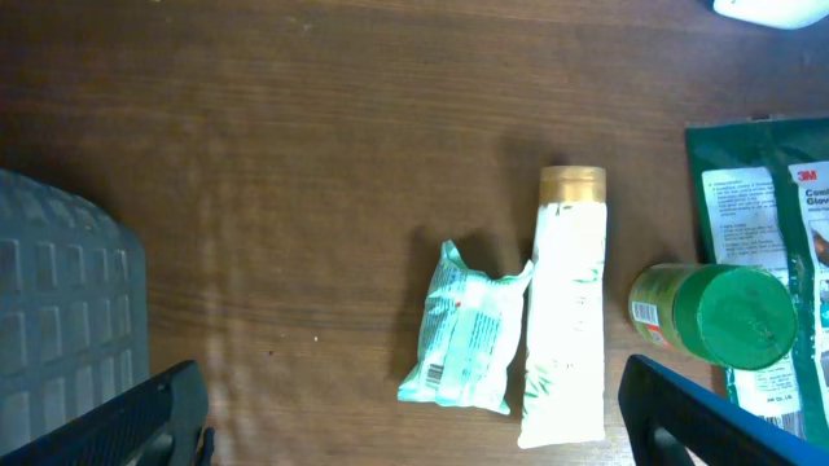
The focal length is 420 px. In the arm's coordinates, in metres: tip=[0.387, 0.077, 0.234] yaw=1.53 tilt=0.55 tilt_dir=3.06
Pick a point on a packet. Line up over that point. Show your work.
Packet: pixel (470, 328)
Going straight down, the gripper lands at: (406, 303)
Error right in the image ≈ 0.048 m
Error up in the image ≈ -0.015 m
Image right, in the arm's axes = (cos(yaw), sin(yaw)) = (cos(1.53), sin(1.53)) = (0.041, 0.999)
Image up, in the arm's axes = (-sin(yaw), cos(yaw)) = (-0.999, 0.041)
Move = error right × image right + error up × image up = 0.048 × (0.041, 0.999) + (-0.015) × (-0.999, 0.041) = (0.017, 0.047) m
Goal = tip + move = (0.387, 0.077) + (0.017, 0.047) = (0.404, 0.124) m
Distance to move = √(0.017² + 0.047²) = 0.050 m
Lined up before the move (within 0.02 m)? 0.050 ≥ 0.02, so no
